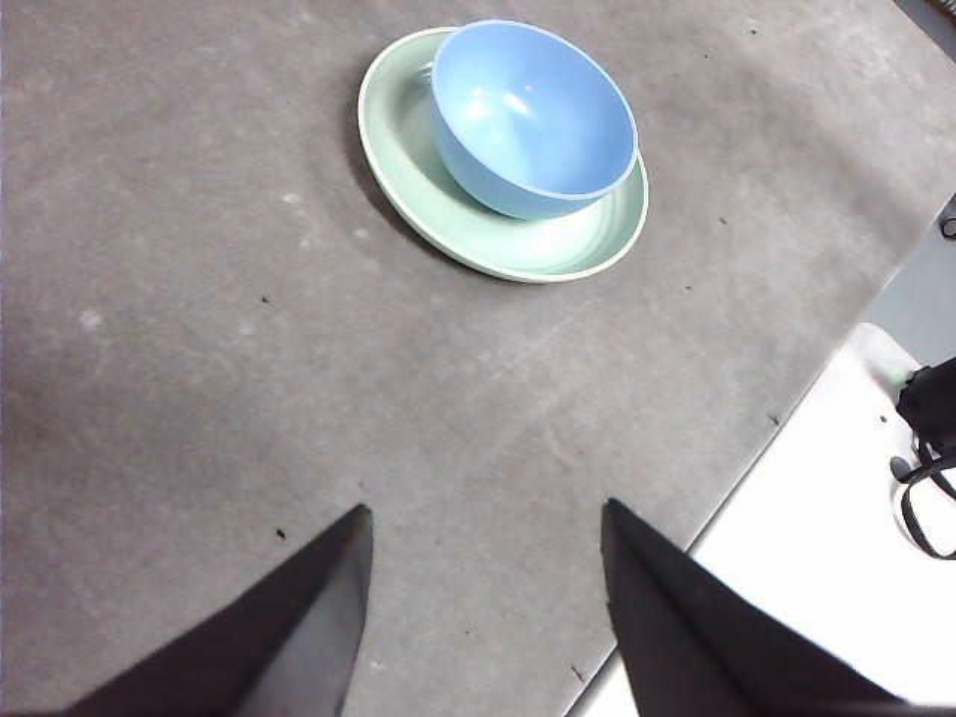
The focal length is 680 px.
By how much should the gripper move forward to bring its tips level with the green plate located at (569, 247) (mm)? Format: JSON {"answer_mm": 344}
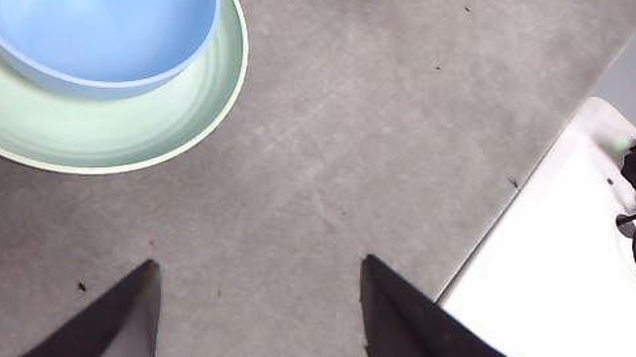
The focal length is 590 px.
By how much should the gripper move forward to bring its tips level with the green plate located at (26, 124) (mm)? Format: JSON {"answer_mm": 206}
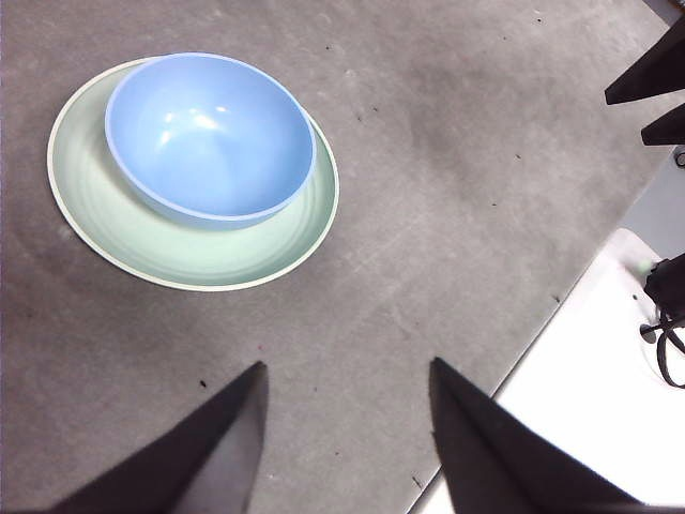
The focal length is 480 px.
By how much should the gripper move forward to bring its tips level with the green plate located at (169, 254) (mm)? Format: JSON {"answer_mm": 207}
